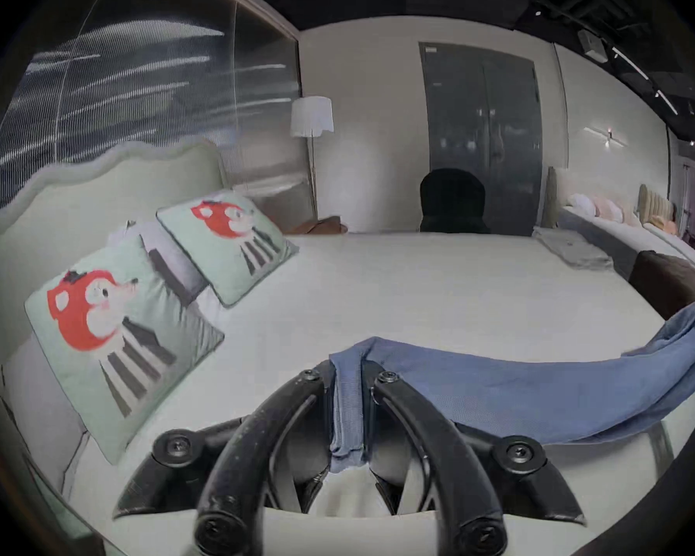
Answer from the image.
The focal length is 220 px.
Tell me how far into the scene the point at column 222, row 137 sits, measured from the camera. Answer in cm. approximately 105.0 centimeters
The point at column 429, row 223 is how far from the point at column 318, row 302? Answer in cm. approximately 110.0 centimeters
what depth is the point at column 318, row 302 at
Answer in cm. approximately 56.5 centimeters
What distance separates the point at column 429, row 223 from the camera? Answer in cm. approximately 137.0 centimeters
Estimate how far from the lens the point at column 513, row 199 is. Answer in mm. approximately 1994 millimeters
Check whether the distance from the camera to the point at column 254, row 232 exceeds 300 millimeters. yes
